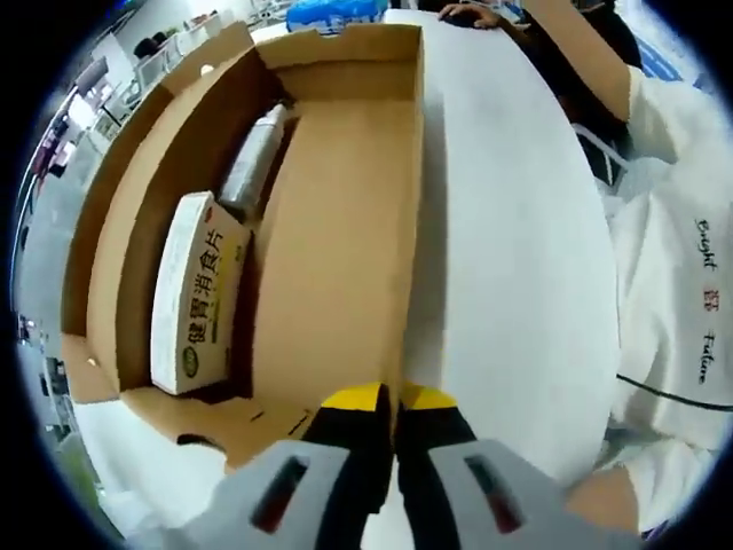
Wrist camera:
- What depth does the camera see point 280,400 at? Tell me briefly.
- 14.8cm or so.
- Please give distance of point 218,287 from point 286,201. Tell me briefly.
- Best guess: 8.4cm.
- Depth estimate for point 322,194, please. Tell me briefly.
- Roughly 17.2cm.
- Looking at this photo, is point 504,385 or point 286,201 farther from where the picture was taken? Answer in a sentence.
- I think point 286,201.
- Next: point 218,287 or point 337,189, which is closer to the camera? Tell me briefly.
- Point 218,287.
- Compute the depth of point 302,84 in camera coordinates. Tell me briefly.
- Roughly 17.3cm from the viewpoint.
